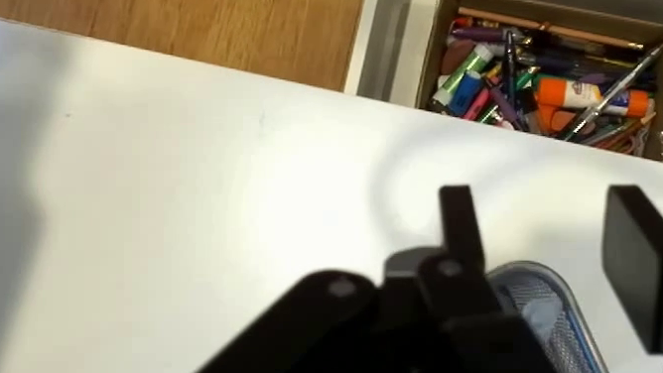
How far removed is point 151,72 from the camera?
40.2 centimetres

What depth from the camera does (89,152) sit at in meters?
0.404

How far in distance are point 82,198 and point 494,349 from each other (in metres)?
0.342

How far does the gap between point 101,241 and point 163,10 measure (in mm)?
867

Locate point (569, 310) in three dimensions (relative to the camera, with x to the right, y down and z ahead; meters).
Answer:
(0.086, 0.045, 0.257)

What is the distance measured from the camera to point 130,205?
15.68 inches

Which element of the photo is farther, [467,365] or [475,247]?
[475,247]

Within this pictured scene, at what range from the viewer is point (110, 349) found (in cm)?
39.5

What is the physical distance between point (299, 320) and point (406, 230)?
26.4cm

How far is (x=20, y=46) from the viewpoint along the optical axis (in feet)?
1.359

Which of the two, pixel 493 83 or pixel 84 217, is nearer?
pixel 84 217

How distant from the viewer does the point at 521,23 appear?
2.286 ft

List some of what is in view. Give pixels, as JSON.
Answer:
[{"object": "mesh cup", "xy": [570, 339]}]

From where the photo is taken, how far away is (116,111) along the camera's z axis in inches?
15.87

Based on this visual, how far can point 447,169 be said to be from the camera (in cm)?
37.3

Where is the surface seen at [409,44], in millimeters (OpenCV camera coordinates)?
(85, -154, 777)

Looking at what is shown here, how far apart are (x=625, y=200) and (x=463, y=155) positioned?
222 mm
